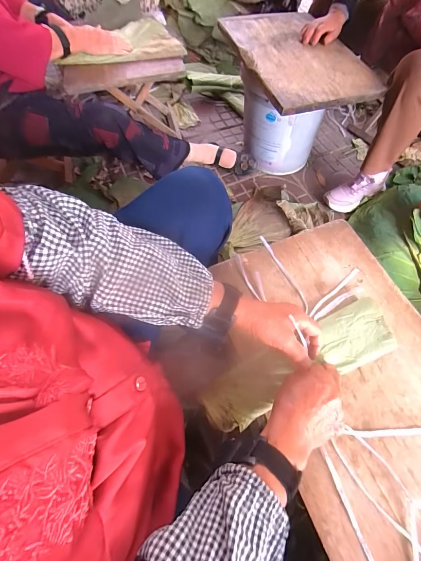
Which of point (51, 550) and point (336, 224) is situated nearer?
point (51, 550)

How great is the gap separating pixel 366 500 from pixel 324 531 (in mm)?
67

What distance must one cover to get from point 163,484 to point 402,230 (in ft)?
2.790

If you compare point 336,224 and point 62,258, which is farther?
point 336,224

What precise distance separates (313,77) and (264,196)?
0.394m

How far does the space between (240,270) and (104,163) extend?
0.818 meters

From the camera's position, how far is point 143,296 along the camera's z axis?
1.135 feet

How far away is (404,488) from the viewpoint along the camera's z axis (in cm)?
40.5

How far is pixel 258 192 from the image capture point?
98.9 cm

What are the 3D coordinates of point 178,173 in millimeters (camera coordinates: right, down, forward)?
(-46, -165, 432)

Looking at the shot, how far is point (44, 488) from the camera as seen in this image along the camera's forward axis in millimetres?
194

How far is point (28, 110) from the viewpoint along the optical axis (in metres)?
0.753

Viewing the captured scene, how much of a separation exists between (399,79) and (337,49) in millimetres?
224

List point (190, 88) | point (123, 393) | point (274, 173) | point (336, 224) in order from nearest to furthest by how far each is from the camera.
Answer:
point (123, 393) < point (336, 224) < point (274, 173) < point (190, 88)

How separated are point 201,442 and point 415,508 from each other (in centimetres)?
38.0

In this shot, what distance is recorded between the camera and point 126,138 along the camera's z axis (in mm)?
785

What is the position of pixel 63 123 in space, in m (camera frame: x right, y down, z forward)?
(-0.366, -0.404, 0.742)

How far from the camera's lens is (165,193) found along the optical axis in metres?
0.437

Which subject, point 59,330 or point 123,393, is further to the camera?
point 123,393

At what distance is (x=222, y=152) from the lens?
97.4 centimetres

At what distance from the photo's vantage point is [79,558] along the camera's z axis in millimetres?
199

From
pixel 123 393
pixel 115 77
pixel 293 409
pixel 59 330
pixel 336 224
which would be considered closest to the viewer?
pixel 59 330

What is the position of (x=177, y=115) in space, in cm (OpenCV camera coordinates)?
(-13.4, -70.8, 117.9)
